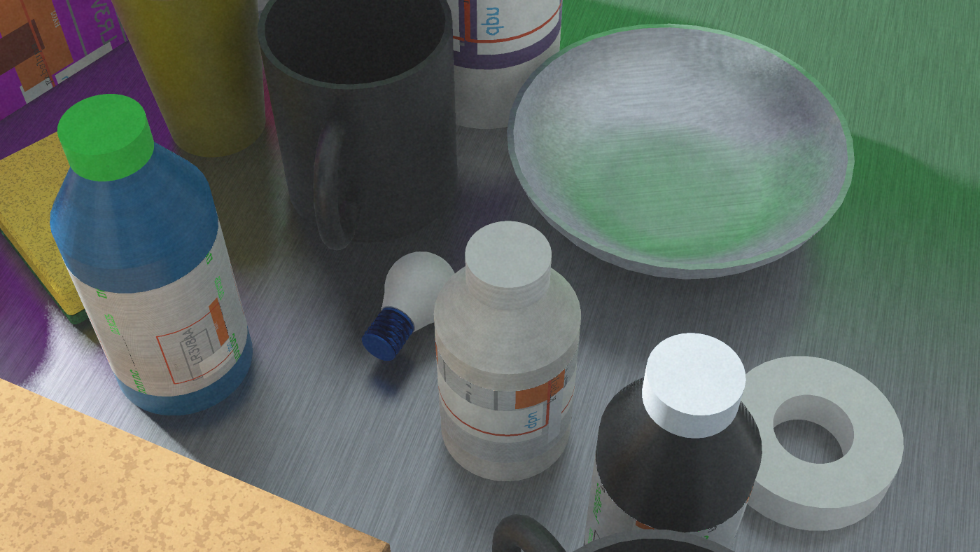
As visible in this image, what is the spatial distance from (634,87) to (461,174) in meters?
0.100

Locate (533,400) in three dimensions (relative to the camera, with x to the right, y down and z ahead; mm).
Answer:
(16, 46, 439)

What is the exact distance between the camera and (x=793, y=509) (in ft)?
1.511

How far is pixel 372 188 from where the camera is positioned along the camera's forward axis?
0.534 meters

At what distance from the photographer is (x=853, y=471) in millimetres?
465

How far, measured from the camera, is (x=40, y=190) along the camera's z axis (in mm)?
551

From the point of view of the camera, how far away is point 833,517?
18.15 inches

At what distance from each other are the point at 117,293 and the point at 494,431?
149mm

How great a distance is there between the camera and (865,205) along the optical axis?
0.577m

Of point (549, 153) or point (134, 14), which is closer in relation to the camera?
point (134, 14)

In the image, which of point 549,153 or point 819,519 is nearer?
point 819,519

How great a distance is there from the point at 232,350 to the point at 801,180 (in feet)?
0.905

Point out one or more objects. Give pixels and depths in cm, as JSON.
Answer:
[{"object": "mug", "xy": [363, 120], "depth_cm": 50.1}, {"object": "bulb", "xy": [407, 302], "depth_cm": 50.8}]

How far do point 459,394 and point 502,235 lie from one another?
6.6 centimetres

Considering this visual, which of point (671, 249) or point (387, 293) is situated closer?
point (387, 293)

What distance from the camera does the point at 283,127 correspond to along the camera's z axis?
0.528 metres

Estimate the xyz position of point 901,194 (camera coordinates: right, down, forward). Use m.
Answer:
(0.200, -0.040, 0.582)

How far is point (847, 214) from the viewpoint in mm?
574
